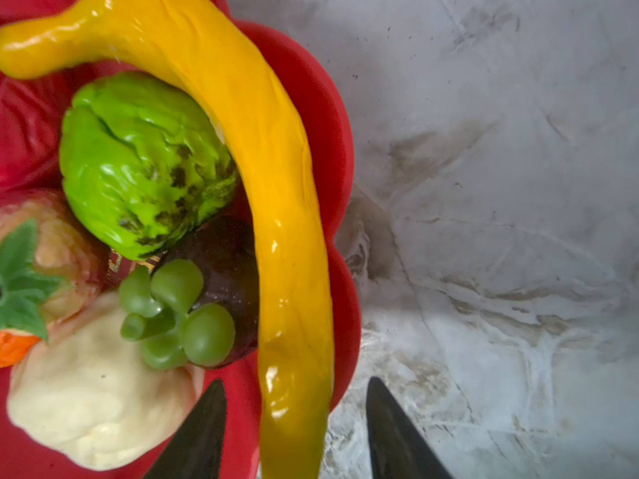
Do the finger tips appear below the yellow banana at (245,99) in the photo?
yes
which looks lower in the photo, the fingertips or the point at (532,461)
the point at (532,461)
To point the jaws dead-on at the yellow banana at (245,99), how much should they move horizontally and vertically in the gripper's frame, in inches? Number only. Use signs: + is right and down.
(-0.7, -3.1)
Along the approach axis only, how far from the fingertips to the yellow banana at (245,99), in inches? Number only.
1.4
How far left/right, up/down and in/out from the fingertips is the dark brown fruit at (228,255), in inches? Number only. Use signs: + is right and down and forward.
(-1.1, -1.1, 1.3)
